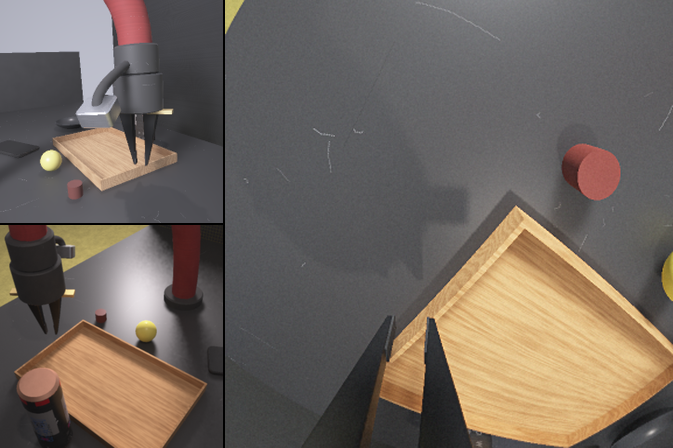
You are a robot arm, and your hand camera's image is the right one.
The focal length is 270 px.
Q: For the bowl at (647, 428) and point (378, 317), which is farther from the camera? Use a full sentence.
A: Between the bowl at (647, 428) and point (378, 317), the greater distance from the camera belongs to the bowl at (647, 428).
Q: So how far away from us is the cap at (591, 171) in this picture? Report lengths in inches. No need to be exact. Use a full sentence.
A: The camera sees the cap at (591, 171) at a depth of 5 in.
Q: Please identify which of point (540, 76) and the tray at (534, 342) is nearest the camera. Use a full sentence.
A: Measured from the camera, the closer of point (540, 76) and the tray at (534, 342) is point (540, 76).
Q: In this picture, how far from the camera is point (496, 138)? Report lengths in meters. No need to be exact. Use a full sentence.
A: The z-distance from the camera to point (496, 138) is 0.13 m.
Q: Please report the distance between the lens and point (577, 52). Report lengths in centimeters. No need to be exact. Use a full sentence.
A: The distance from the camera to point (577, 52) is 11 cm.
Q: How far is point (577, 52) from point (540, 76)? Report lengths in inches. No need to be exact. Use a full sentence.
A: As the crow flies, point (577, 52) to point (540, 76) is 1 in.
